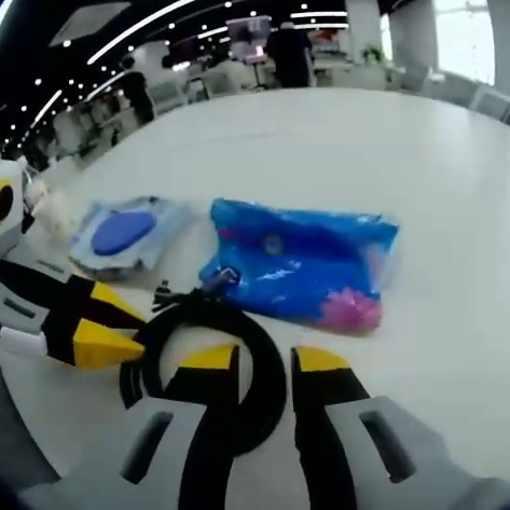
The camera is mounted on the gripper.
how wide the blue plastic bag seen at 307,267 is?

0.074 m

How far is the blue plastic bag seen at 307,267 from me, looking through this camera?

0.154 m

